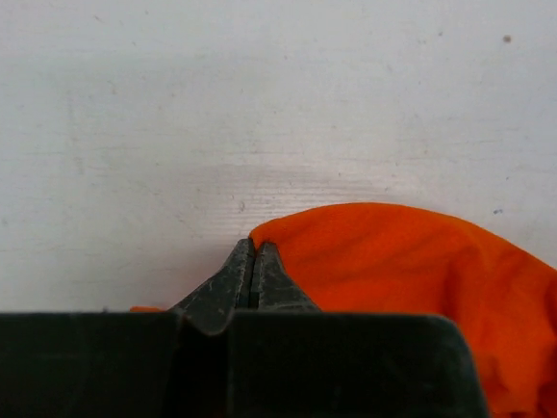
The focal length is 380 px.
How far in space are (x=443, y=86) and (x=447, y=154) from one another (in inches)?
2.14

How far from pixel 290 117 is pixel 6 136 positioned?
206mm

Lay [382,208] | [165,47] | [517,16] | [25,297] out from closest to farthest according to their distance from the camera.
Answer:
[382,208]
[25,297]
[165,47]
[517,16]

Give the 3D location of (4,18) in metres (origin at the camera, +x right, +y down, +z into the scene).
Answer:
(-0.203, -0.141, 0.273)

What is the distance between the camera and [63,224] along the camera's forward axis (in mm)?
263

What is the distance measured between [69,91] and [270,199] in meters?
0.17

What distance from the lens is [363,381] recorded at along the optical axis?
0.03 m

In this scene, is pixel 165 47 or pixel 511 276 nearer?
pixel 511 276

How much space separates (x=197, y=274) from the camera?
0.27 meters

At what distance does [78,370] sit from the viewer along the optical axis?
31 mm

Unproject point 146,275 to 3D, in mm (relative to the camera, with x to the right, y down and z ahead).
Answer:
(-93, 47, 264)

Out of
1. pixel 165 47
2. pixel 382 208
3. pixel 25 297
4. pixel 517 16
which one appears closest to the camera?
pixel 382 208

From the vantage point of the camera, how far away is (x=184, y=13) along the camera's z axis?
0.933ft

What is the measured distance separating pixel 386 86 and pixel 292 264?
6.47 inches

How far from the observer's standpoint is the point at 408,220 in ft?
0.75

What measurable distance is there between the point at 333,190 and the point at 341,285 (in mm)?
79

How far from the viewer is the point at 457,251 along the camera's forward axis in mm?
231

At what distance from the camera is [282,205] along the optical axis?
27.7 cm

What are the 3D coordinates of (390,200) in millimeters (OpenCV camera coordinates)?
(83, -6, 283)

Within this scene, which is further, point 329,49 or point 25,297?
point 329,49

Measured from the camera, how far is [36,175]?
0.869 feet

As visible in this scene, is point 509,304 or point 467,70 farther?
point 467,70

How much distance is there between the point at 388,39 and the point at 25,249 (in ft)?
1.02
